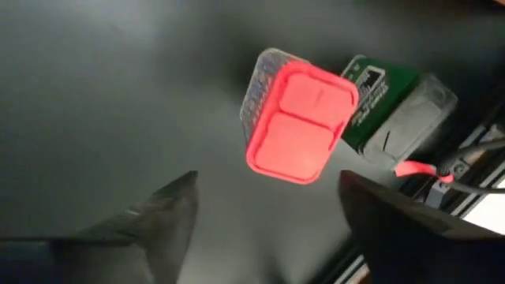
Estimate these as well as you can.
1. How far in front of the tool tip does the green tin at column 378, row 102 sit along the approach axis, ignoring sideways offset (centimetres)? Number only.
6
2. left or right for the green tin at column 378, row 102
right
